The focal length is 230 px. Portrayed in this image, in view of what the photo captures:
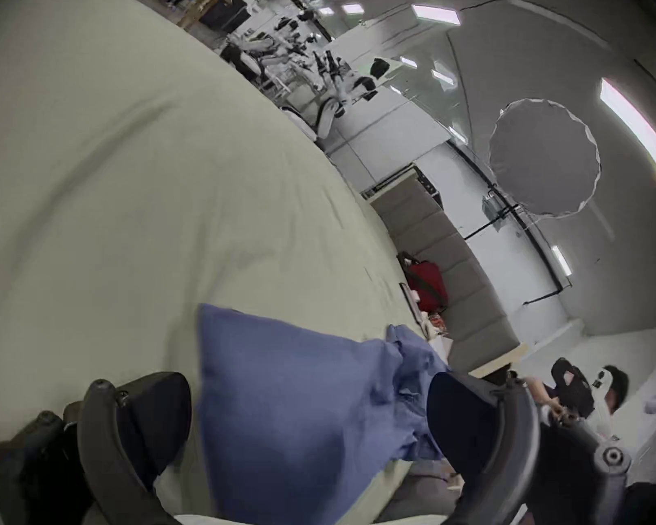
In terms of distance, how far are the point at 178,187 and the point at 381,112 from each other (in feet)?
12.552

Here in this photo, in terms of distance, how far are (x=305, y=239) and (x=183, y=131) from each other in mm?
191

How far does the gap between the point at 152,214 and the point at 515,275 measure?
25.693 feet

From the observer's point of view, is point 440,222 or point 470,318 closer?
point 470,318

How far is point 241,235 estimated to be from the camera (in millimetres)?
181

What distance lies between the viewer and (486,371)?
78.7cm

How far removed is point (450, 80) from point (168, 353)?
921.3 centimetres

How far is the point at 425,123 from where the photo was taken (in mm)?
2650

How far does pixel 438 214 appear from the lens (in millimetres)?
1159

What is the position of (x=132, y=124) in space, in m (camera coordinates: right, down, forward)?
(-0.154, -0.113, 0.119)

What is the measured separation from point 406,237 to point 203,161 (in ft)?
3.837

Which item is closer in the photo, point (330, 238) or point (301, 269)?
point (301, 269)

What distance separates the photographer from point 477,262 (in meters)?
0.985

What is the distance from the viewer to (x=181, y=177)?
0.149 metres

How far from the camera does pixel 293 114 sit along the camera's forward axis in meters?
2.119

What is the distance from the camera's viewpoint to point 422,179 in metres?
4.258

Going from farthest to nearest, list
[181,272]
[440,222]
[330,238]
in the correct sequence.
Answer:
[440,222] → [330,238] → [181,272]

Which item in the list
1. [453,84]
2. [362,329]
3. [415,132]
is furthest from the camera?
[453,84]

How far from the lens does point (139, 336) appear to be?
0.075 meters

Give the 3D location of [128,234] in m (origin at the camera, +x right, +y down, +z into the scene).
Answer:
(-0.105, -0.016, 0.092)

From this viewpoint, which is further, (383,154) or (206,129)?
(383,154)

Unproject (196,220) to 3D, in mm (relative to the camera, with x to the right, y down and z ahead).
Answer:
(-92, -30, 143)

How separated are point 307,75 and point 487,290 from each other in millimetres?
3848
